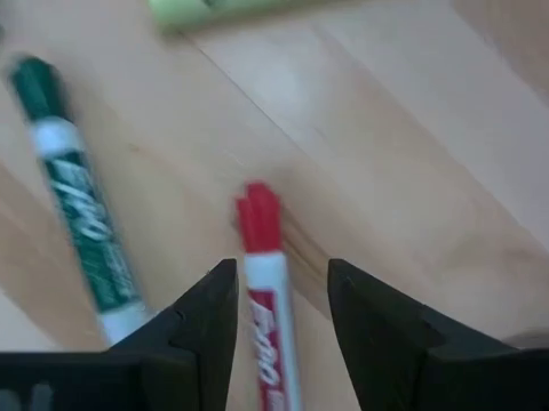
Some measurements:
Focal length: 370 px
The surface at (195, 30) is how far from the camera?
6.1 in.
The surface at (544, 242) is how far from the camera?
6.5 in.
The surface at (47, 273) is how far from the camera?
5.9 in.
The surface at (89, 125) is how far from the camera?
6.0 in.
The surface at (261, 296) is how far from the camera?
5.6 in.
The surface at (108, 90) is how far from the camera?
6.0 in.
